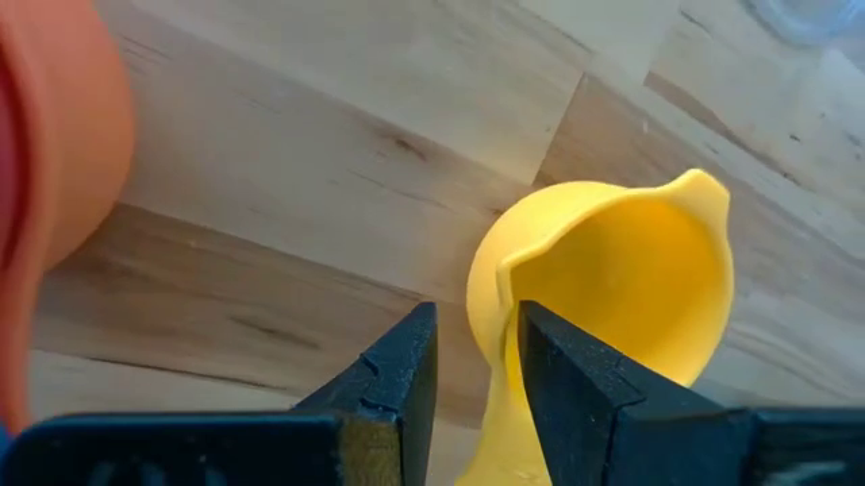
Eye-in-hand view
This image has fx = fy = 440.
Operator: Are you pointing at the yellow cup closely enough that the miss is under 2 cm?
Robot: No.
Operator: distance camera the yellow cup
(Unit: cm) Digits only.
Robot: 14.4
